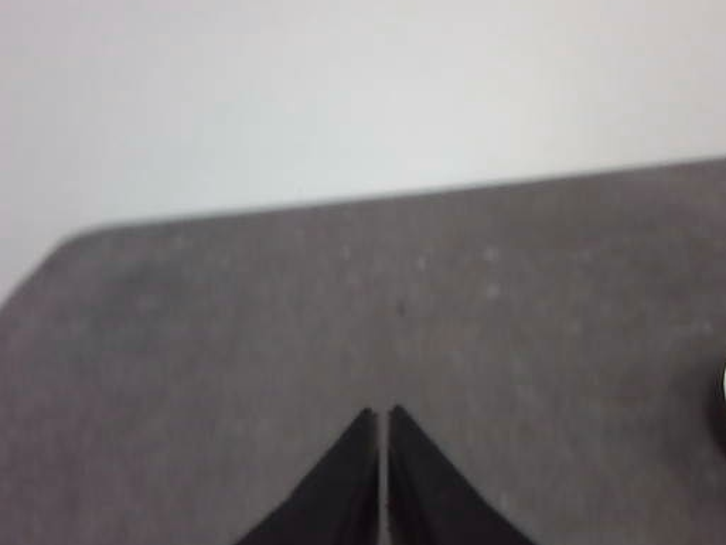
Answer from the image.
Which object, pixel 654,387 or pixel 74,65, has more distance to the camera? pixel 74,65
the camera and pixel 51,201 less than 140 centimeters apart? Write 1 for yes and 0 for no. 1
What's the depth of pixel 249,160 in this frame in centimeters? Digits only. 70.9
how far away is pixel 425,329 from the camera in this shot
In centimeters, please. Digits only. 46.6
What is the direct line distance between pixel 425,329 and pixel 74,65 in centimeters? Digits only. 45.7
